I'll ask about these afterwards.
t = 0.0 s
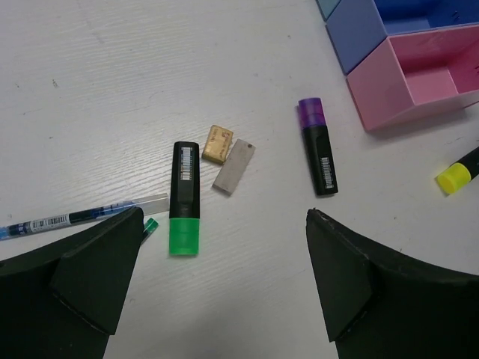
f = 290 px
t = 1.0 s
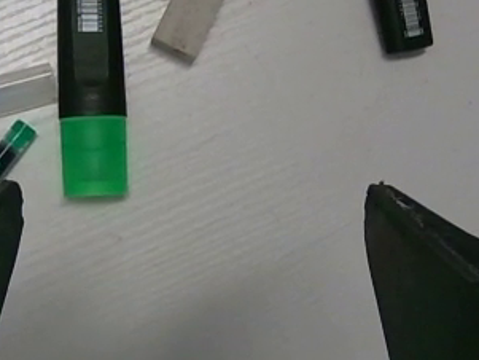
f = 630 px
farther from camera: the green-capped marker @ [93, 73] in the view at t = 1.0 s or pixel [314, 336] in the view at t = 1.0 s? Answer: pixel [314, 336] in the view at t = 1.0 s
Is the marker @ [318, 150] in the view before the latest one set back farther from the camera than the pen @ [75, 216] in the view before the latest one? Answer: yes
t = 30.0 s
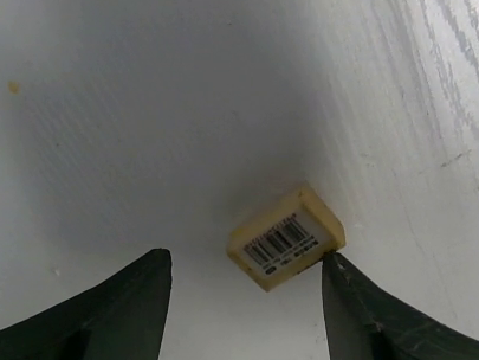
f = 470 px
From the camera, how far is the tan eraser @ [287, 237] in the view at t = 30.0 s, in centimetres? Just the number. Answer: 14.4
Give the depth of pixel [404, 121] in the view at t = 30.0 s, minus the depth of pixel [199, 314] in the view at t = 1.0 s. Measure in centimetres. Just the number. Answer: -13.9
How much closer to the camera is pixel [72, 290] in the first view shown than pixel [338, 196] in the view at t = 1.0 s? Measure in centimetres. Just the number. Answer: 20.2
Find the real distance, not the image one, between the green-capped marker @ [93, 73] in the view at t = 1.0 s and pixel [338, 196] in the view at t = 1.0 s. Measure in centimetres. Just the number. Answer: 12.3
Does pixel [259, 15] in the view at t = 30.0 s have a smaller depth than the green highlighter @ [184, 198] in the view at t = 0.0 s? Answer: yes
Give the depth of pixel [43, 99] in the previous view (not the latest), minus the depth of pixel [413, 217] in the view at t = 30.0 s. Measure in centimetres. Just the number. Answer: 10.6
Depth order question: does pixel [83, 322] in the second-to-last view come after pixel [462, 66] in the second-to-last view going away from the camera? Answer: no
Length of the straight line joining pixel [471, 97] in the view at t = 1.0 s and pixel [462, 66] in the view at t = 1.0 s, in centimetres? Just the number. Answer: 1.6
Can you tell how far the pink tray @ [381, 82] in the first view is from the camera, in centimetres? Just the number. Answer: 29.9
